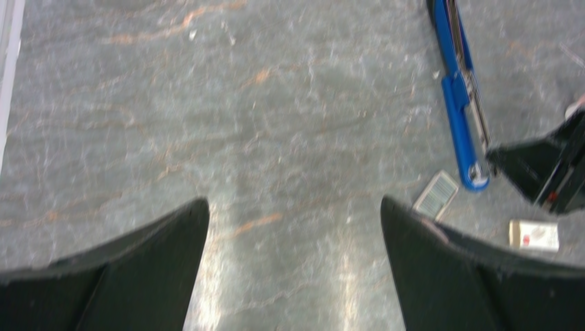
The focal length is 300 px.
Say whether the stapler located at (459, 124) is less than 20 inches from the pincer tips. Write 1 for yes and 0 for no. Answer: 1
